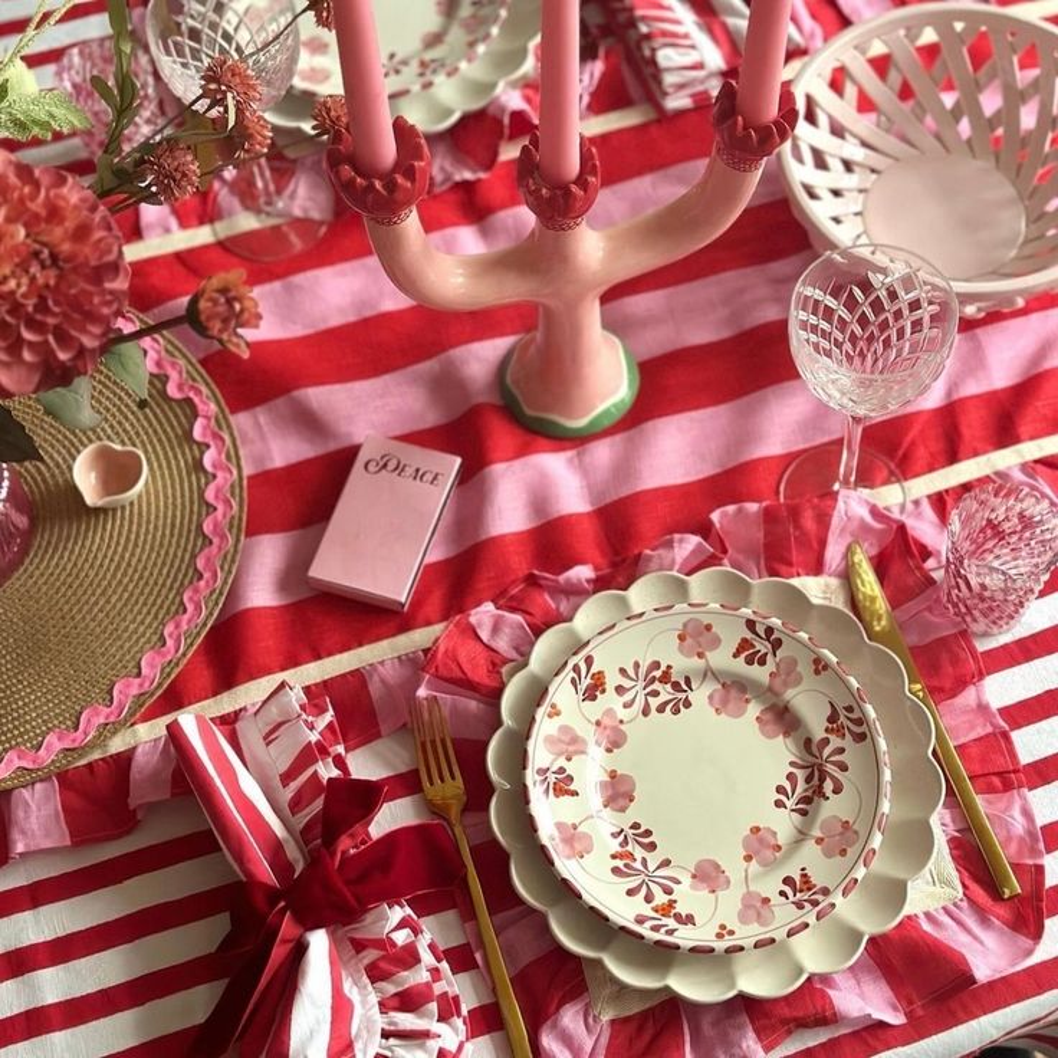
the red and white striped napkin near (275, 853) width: 14 centimetres
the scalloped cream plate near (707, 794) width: 25 centimetres
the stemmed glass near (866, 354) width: 9 centimetres
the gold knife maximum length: 22 centimetres
